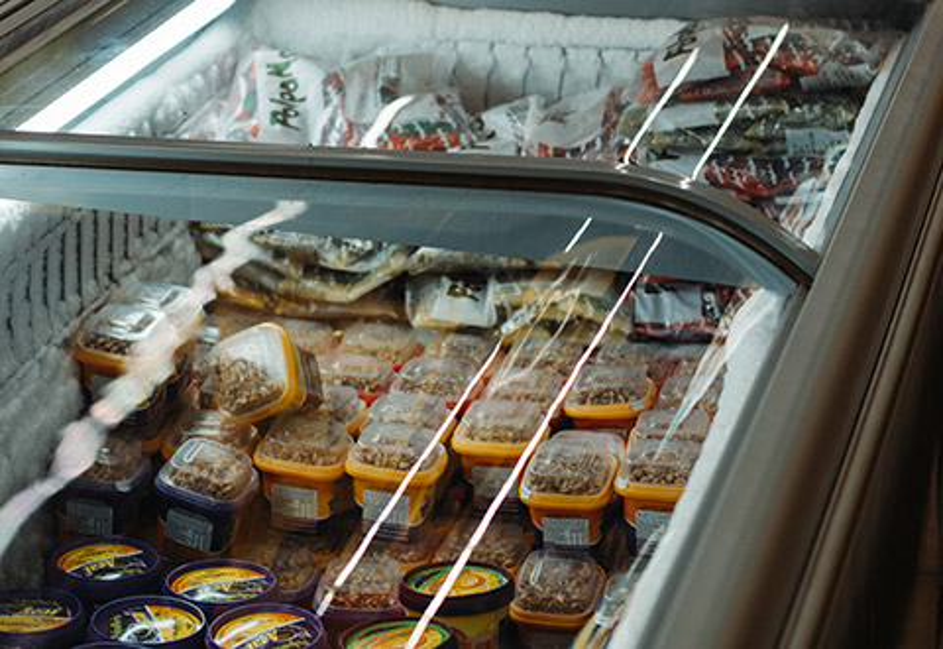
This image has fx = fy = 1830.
Prompt: In this picture, how far from the camera is the plastic container with purple lid at 221,585, in m?
Response: Looking through the camera, the plastic container with purple lid at 221,585 is about 1.6 m away.

Prompt: In this picture, how far from the camera is the transparent lid at 570,467, in m?
Response: Looking through the camera, the transparent lid at 570,467 is about 1.7 m away.

Prompt: In this picture, how far from the camera is the clear plastic tub at 203,498, in m?
Response: Looking through the camera, the clear plastic tub at 203,498 is about 1.7 m away.

Prompt: In this picture, how far from the camera is the plastic container with yellow lid at 303,469, in m?
Response: Looking through the camera, the plastic container with yellow lid at 303,469 is about 1.7 m away.

